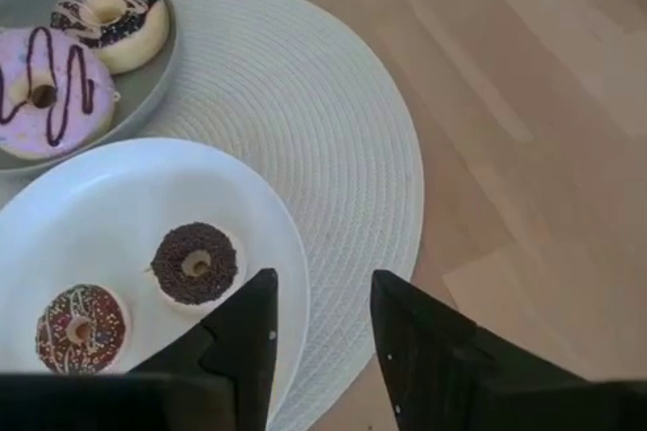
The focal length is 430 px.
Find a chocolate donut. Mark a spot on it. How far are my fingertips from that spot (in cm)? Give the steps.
Where the fingertips would meet: at (327, 297), depth ≈ 10.9 cm
Chocolate donut: at (80, 331), depth ≈ 21.4 cm
Forward = object depth − fingertip depth = 21.4 − 10.9 = 10.5 cm
Right of the fingertips ≈ -11.3 cm
Down from the fingertips ≈ 3.5 cm
Total distance = √(forward² + right² + down²) = √(10.5² + (-11.3)² + 3.5²) = 15.8 cm
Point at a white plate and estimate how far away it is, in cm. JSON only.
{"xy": [78, 230], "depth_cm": 25.9}
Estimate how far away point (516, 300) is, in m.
0.221
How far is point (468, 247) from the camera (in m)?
0.235
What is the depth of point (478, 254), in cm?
23.3
